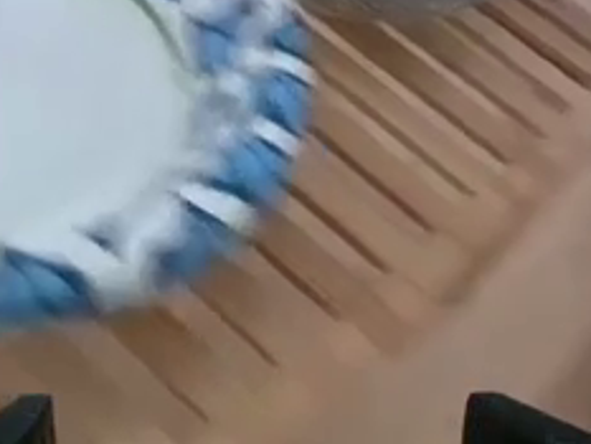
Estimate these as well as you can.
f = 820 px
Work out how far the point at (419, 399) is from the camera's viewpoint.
About 45.0 centimeters from the camera.
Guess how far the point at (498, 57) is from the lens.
Maybe 36.0 centimeters.
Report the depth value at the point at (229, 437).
Roughly 20.3 centimeters.
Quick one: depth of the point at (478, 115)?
Approximately 32.5 centimeters.
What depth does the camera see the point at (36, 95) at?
It's roughly 22.5 centimeters from the lens.
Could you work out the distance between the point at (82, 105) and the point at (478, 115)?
My estimate is 16.0 centimeters.
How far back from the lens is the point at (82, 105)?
It's about 22.7 centimeters away.
